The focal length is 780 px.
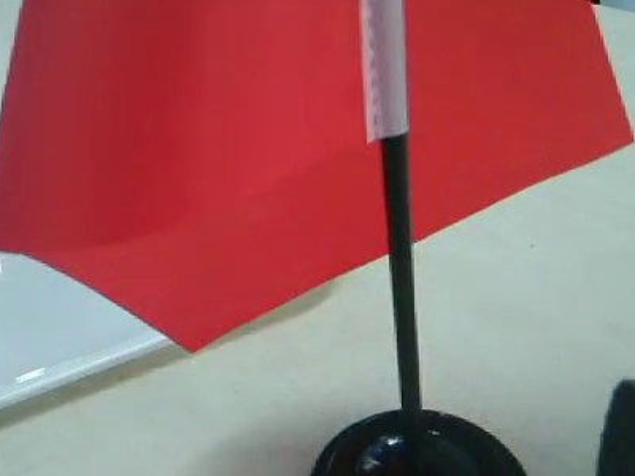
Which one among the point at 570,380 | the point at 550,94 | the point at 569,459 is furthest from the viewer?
the point at 570,380

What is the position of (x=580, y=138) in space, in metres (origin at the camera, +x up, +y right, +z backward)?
(0.024, 0.064, -0.197)

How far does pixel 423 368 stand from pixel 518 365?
3.2cm

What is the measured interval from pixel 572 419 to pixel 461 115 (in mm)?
94

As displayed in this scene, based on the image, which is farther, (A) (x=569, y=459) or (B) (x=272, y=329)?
(B) (x=272, y=329)

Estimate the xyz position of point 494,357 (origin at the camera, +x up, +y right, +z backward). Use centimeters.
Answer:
(-4.2, 6.1, -27.7)

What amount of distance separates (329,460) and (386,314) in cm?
8.6

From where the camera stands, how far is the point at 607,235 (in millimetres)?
325

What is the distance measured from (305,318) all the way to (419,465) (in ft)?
0.324

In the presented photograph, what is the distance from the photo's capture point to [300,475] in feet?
0.800

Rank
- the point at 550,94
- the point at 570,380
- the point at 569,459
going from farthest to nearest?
the point at 570,380 → the point at 550,94 → the point at 569,459

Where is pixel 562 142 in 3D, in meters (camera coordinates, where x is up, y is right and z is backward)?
(0.024, 0.060, -0.196)

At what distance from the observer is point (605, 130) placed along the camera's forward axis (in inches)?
7.75

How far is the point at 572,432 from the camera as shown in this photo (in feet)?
0.356

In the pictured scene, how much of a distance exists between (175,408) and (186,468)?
0.087 ft

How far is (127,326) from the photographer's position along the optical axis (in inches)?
12.03

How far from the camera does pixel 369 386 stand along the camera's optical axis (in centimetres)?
27.1

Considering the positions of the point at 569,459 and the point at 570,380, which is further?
the point at 570,380

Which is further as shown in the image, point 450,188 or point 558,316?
point 558,316

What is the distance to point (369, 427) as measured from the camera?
230 mm

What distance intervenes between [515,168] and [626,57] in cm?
28.7

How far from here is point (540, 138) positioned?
0.194m

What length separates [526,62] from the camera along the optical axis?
18.1 centimetres
